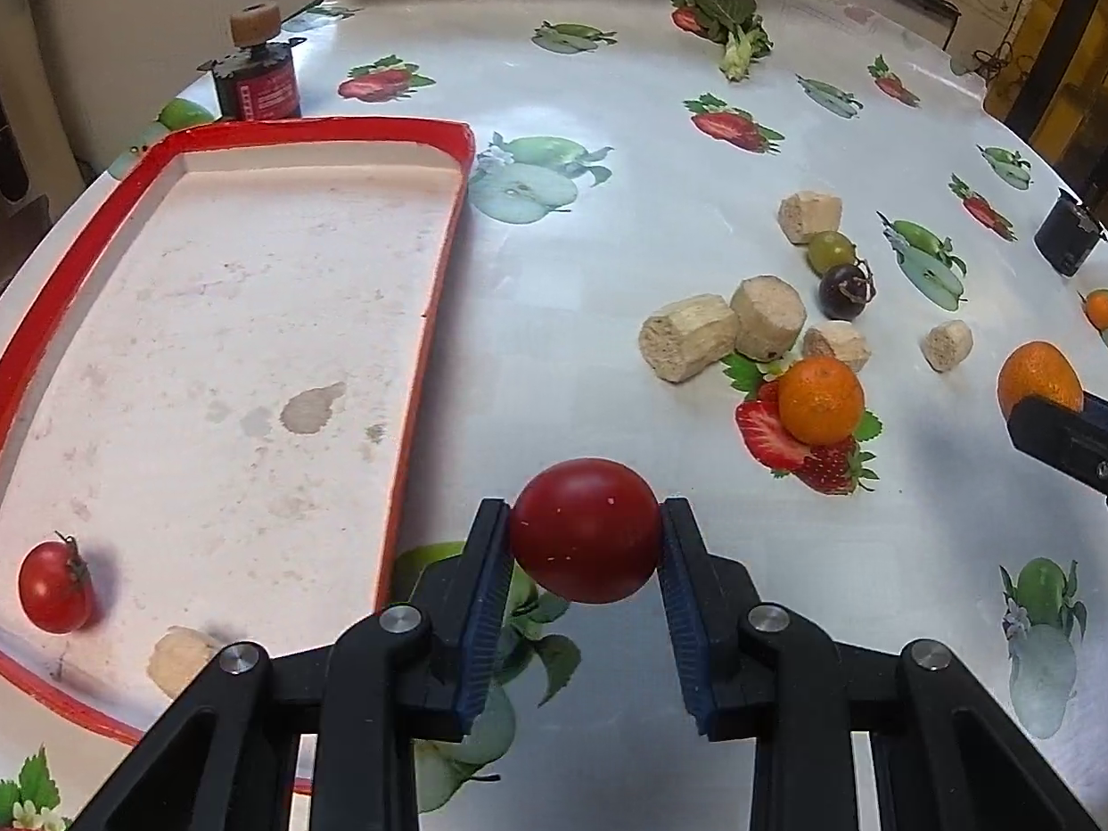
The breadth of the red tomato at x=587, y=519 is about 3 cm.
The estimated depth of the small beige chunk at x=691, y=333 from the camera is 21 cm.
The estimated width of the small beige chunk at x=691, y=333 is 3 cm.
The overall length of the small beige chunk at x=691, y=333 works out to 4 cm.
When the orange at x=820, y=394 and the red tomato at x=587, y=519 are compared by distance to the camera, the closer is the red tomato.
